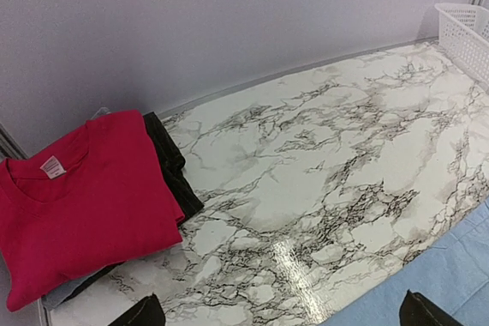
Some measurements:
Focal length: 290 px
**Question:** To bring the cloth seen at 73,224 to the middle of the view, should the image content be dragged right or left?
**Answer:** right

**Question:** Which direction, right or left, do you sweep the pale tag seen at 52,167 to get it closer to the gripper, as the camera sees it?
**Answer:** right

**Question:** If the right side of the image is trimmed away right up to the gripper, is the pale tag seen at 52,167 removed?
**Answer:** no

